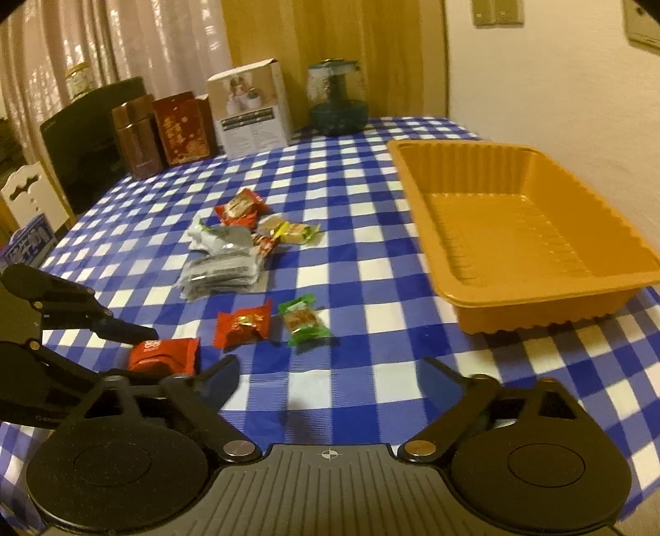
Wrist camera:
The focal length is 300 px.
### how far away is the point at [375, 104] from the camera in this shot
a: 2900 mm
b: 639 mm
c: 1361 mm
b: 639 mm

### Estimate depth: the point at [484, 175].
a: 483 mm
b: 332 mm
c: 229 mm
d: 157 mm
b: 332 mm

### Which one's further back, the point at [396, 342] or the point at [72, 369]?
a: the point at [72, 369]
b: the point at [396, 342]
b: the point at [396, 342]

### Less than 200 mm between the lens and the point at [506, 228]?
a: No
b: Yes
a: No

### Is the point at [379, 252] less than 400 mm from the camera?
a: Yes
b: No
a: Yes

